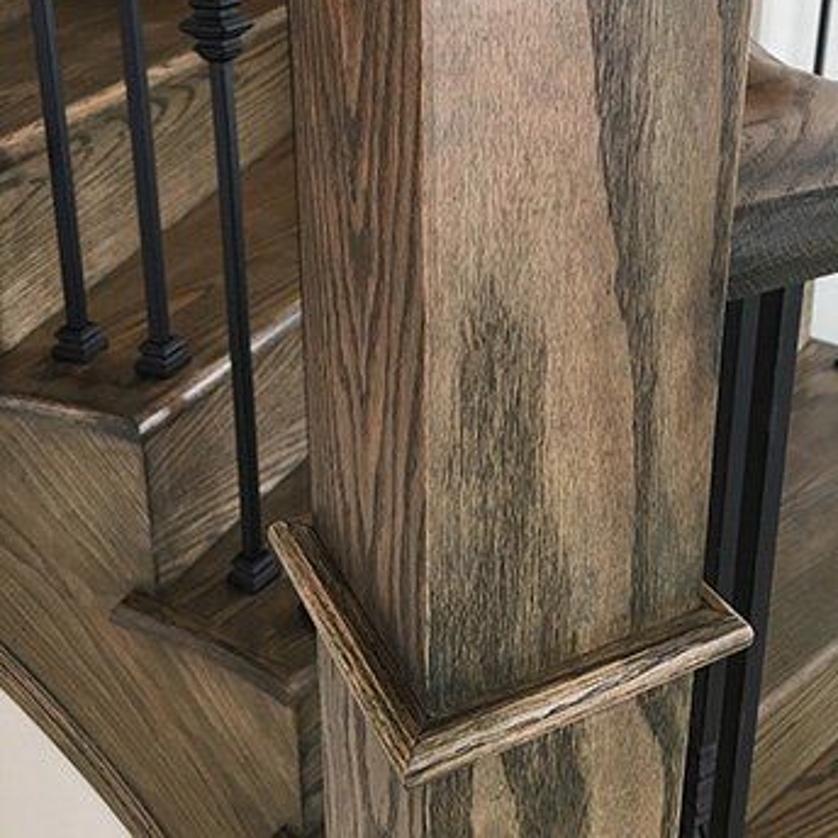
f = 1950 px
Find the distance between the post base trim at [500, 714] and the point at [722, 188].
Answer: 8.2 inches
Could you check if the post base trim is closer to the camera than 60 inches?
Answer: yep
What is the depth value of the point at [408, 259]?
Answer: 26.5 inches
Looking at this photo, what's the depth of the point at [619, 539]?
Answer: 28.7 inches
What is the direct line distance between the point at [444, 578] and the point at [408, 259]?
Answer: 4.7 inches
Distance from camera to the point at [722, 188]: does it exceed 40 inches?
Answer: nope
